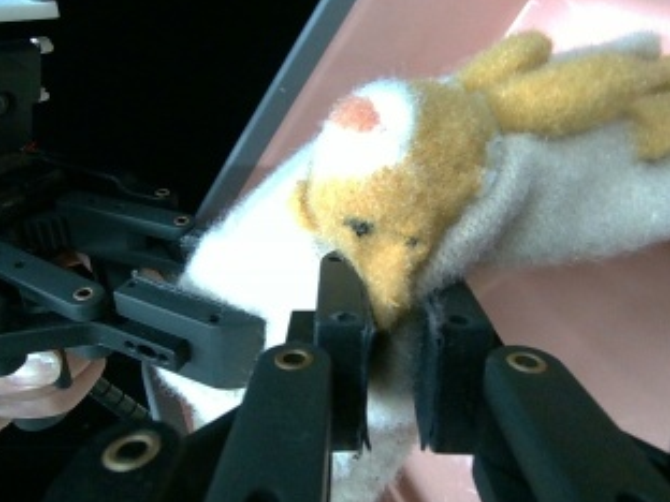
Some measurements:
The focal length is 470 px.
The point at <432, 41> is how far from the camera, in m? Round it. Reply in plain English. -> The point at <432, 41> lies at roughly 0.21 m from the camera.
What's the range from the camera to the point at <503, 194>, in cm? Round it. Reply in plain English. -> In this image, the depth of the point at <503, 194> is roughly 9 cm.
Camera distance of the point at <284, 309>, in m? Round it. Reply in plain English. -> Along the camera's viewing axis, the point at <284, 309> is 0.11 m out.
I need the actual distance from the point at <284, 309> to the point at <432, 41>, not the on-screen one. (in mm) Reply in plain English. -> Taking depth into account, the point at <284, 309> and the point at <432, 41> are 153 mm apart.
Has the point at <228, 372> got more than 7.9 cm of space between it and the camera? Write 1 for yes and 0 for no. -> 1
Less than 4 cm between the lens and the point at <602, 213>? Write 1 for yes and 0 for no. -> 0
